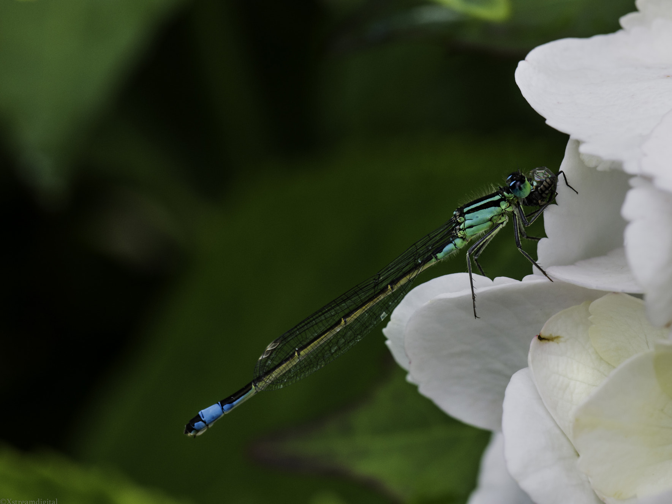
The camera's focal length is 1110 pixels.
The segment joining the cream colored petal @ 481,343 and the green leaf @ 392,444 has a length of 1.0 inches.
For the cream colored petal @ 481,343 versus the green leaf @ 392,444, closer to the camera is the cream colored petal.
